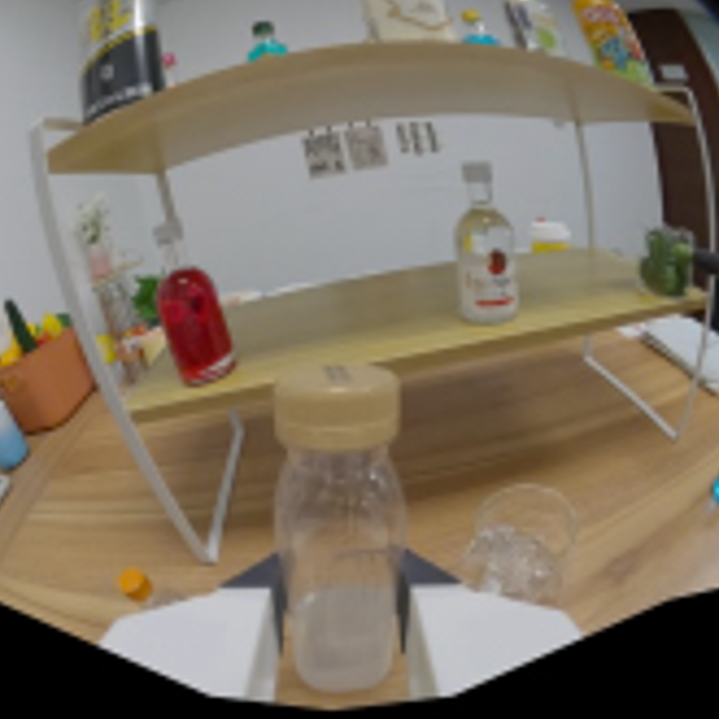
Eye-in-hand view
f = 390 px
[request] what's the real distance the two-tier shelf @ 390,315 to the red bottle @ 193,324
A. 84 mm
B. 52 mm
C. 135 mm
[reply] C
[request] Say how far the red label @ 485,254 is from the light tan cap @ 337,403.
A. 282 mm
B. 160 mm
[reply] B
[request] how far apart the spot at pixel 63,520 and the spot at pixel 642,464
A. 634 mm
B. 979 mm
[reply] A
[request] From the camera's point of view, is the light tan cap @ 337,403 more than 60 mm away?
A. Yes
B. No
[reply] A
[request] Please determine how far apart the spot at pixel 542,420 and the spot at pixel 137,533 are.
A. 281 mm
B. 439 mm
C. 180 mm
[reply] B
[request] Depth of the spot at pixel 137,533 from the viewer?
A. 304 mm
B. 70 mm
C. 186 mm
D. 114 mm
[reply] A
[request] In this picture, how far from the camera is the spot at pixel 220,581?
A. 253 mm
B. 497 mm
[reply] A
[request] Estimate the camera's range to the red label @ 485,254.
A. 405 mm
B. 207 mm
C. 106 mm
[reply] B
